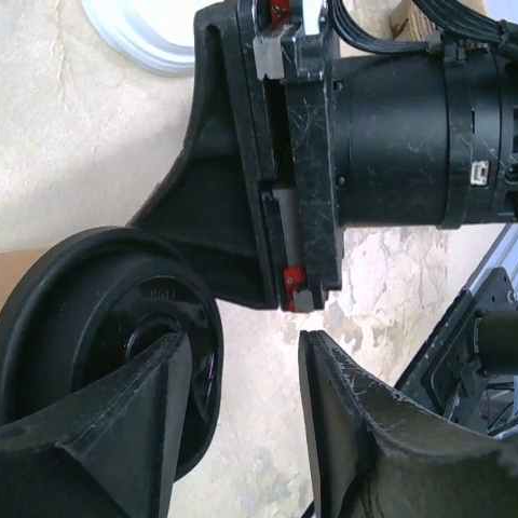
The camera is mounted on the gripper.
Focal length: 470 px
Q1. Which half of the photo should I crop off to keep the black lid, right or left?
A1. right

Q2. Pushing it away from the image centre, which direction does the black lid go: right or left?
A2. left

